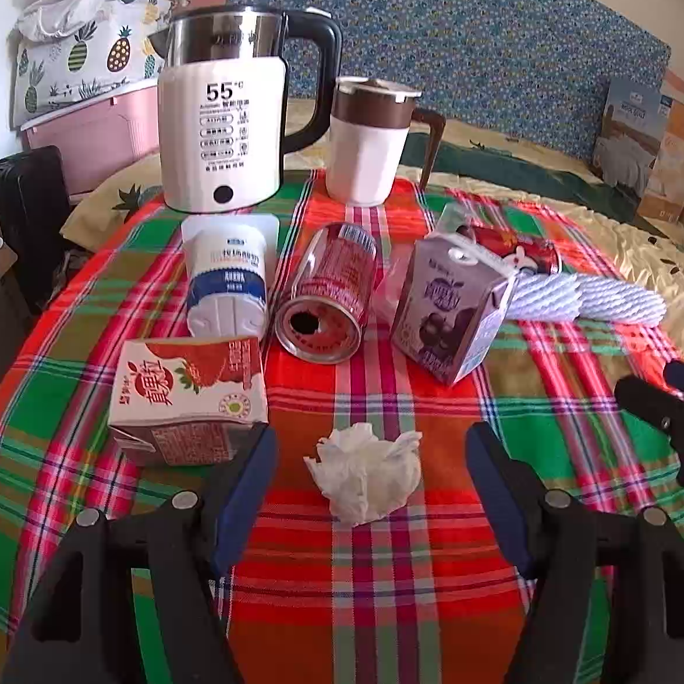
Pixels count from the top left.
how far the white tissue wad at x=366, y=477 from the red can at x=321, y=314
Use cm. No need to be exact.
roughly 9 centimetres

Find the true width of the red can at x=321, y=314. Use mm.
roughly 43 millimetres

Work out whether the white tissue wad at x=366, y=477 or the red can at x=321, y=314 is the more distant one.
the red can

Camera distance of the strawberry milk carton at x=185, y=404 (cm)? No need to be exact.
roughly 13 centimetres

